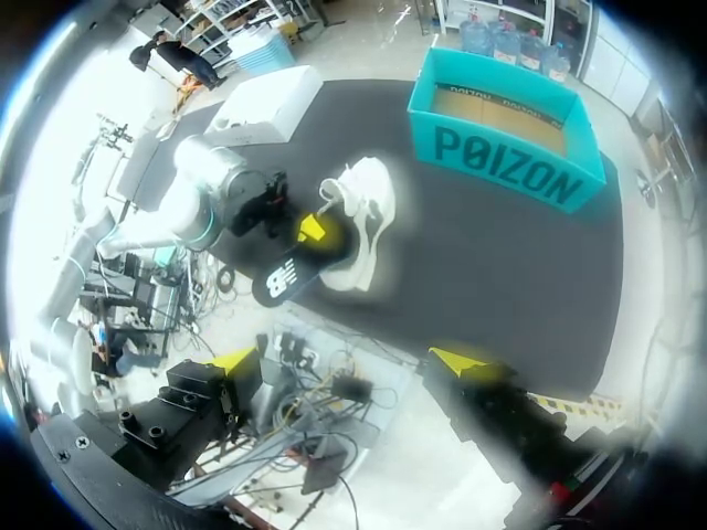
Q: Quick one: depth of the shoe located at (x=367, y=209)?
A: approximately 40.2 cm
Q: Would you say the point at (x=491, y=288) is behind the point at (x=405, y=431), depth-wise, from the camera's view? (yes/no)
A: no
Q: Along the viewing direction, how far away is the point at (x=322, y=352)?
A: approximately 113.9 cm
Q: How far off is the shoe located at (x=367, y=209) from the point at (x=240, y=305)?
A: approximately 140.2 cm
Q: What's the distance to the point at (x=240, y=305) from the camera position?
A: approximately 150.9 cm
Q: What distance separates the point at (x=296, y=263) from the camera?
A: approximately 33.6 cm
